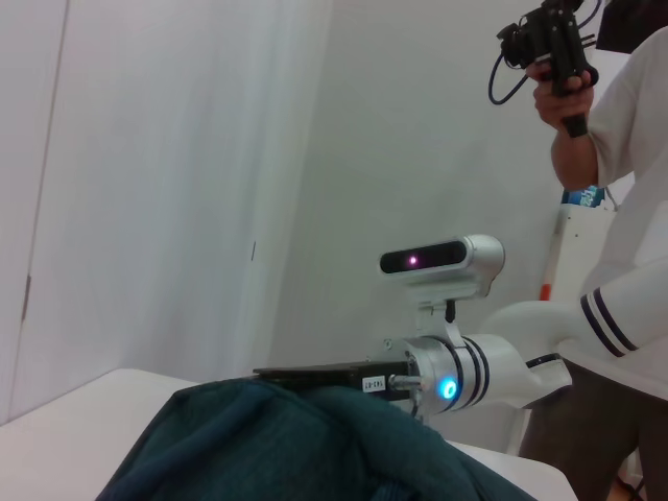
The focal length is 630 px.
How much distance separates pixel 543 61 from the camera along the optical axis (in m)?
0.753

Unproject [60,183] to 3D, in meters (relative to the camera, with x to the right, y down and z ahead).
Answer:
(-0.245, -0.065, 0.589)

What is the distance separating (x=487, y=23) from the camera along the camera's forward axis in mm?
1498

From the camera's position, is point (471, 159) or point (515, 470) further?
point (471, 159)

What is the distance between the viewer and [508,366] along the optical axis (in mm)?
484

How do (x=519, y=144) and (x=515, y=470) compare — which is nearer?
(x=515, y=470)

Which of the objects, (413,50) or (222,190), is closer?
(222,190)

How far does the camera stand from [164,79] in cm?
74.4

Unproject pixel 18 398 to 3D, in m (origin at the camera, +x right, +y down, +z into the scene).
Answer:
(-0.293, 0.137, 0.609)

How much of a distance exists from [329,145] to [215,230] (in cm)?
60.0

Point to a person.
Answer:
(649, 219)

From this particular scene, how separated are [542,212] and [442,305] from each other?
1.147 meters

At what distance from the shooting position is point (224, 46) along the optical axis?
2.962 feet

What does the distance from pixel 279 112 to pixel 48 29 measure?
2.400ft

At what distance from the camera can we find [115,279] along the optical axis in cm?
73.2

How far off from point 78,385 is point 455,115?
1.104 meters

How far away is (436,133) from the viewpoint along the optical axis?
1529 millimetres

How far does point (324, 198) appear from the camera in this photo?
1.556 metres
